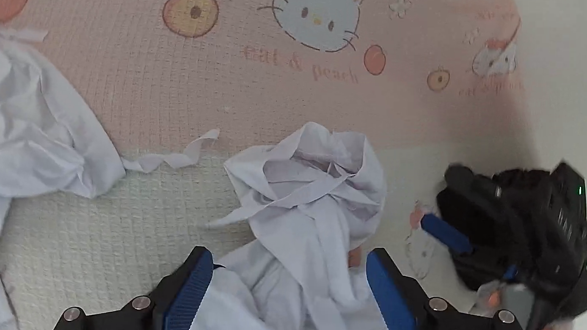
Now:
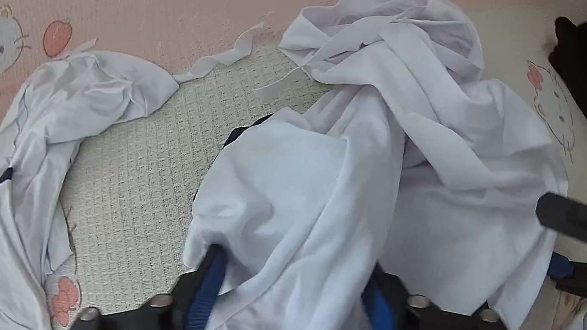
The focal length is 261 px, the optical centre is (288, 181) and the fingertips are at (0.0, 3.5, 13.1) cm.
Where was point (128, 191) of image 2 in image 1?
[72, 274]
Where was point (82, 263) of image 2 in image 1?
[25, 328]
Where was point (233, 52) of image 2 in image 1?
[182, 158]
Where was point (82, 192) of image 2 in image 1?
[18, 255]
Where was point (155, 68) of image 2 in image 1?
[104, 140]
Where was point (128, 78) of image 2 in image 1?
[76, 142]
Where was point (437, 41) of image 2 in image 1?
[349, 206]
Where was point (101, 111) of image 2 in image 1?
[44, 179]
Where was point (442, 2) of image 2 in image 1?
[370, 171]
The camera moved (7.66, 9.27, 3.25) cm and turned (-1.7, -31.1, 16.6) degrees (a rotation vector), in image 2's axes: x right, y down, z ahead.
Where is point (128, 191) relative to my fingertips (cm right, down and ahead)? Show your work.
Same point in image 1: (72, 274)
Lens distortion: too large to triangulate
Estimated depth ≈ 17.3 cm
Right of the camera ≈ -12.3 cm
Down from the camera ≈ 0.8 cm
From the fingertips = (right, down, depth) - fingertips = (-12.3, 0.8, 17.3) - (0.0, 3.5, 13.1) = (-12.3, -2.7, 4.2) cm
Between the fingers? no
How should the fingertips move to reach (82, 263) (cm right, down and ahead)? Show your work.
Same point in image 1: (25, 328)
Lens distortion: too large to triangulate
Estimated depth ≈ 15.4 cm
Right of the camera ≈ -16.6 cm
Down from the camera ≈ 6.6 cm
From the fingertips = (right, down, depth) - fingertips = (-16.6, 6.6, 15.4) - (0.0, 3.5, 13.1) = (-16.6, 3.1, 2.3) cm
Between the fingers? no
